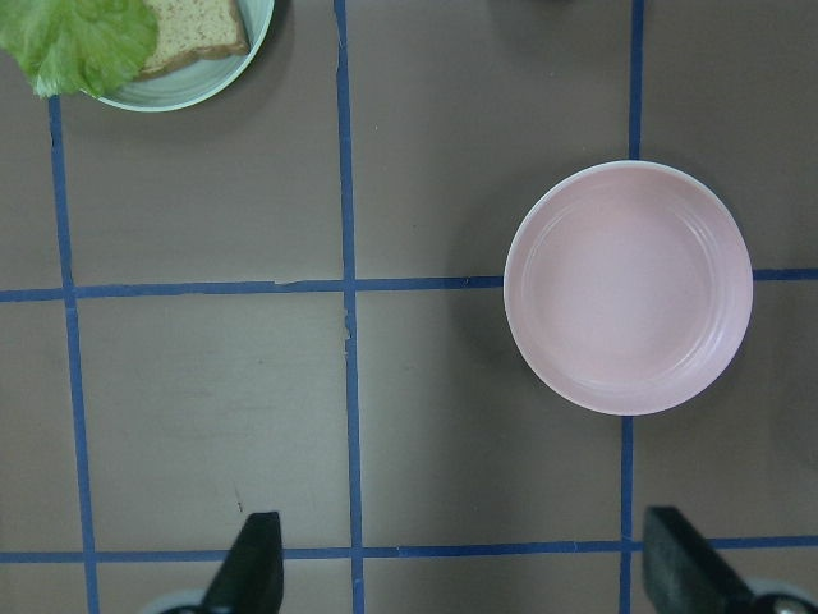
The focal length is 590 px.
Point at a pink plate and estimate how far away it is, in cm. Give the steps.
Location: (629, 284)
Edge pixels: (573, 177), (684, 400)
Apparent size = sqrt((684 - 573)^2 + (400 - 177)^2) = 249 px
Actual size: about 21.0 cm
Distance from the camera = focal length * actual size / apparent size = 590 * 21.0 / 249 = 49.8 cm
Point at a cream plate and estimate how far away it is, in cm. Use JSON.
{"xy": [188, 86], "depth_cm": 48.7}
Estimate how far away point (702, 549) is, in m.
0.124
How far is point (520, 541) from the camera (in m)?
0.536
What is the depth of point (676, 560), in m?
0.128
